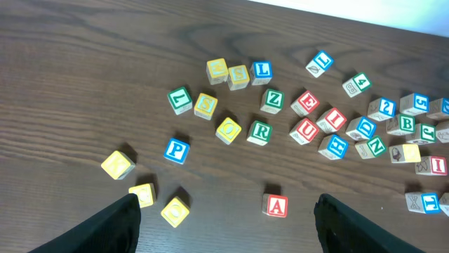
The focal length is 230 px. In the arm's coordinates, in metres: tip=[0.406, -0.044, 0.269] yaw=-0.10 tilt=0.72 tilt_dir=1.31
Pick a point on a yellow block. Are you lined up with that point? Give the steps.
Yellow block: pixel (175, 211)
Where the gripper would land if it went straight down: (199, 191)
Offset right in the picture: about -0.034 m
Offset up in the picture: about -0.026 m
Picture right, in the arm's axes = (cos(yaw), sin(yaw)) = (cos(-0.10), sin(-0.10)) = (0.995, -0.100)
Picture up, in the arm's axes = (-sin(yaw), cos(yaw)) = (0.100, 0.995)
Move = offset right * picture right + offset up * picture up = -0.034 * (0.995, -0.100) + (-0.026) * (0.100, 0.995) = (-0.036, -0.022) m
New position = tip + move = (0.406, -0.044) + (-0.036, -0.022) = (0.370, -0.066) m
Length of the move = sqrt((-0.036)^2 + (-0.022)^2) = 0.042 m
Lined up (within 0.02 m)? 0.042 >= 0.02, so no
